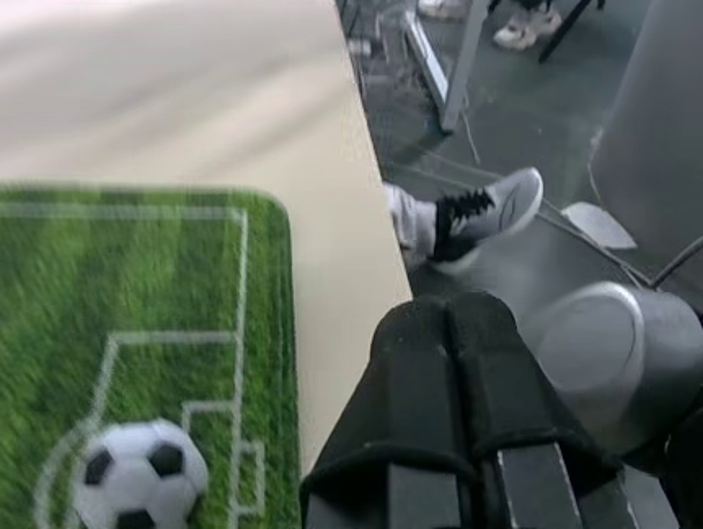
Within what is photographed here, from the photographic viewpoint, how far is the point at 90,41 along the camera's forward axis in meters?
0.29

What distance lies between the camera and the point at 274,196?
20.7 cm

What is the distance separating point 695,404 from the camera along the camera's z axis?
0.29 metres

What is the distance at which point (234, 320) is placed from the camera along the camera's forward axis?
16.4cm

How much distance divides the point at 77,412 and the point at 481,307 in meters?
0.10

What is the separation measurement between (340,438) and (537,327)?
0.31 metres

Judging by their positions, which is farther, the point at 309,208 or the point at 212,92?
the point at 212,92

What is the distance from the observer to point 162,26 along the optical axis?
0.31 meters

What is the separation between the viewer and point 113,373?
0.15 m

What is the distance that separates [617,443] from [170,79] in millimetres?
268

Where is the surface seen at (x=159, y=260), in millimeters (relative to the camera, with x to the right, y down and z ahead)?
(-53, -1, 181)

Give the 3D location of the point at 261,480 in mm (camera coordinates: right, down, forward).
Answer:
(-18, 44, 129)

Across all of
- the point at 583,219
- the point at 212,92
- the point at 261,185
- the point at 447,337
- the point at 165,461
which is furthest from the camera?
the point at 583,219

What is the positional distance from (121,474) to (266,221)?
0.09 metres

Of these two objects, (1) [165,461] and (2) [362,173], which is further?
(2) [362,173]

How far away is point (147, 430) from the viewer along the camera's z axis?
127 mm

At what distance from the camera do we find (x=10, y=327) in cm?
16.1

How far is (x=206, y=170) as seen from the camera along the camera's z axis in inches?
8.57

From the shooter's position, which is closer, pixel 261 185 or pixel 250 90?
pixel 261 185

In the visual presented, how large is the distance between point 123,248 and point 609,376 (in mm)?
233

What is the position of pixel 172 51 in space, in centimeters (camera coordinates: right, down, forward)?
(-7.7, -9.2, 28.7)

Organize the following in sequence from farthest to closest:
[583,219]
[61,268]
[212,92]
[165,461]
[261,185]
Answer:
[583,219] → [212,92] → [261,185] → [61,268] → [165,461]
